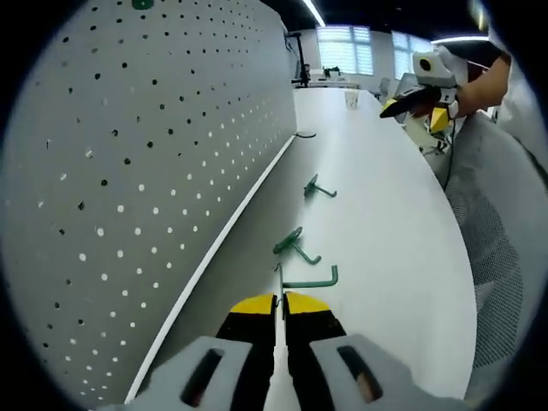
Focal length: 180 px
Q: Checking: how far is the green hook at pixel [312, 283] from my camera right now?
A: 17.4 centimeters.
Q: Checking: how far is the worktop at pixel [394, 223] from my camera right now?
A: 20.9 centimeters.
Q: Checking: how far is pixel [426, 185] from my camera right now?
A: 25.1 centimeters.
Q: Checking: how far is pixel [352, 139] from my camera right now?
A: 41.8 centimeters.
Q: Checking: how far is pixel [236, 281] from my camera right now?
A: 18.8 centimeters.
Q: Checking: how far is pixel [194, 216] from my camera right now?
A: 18.5 centimeters.
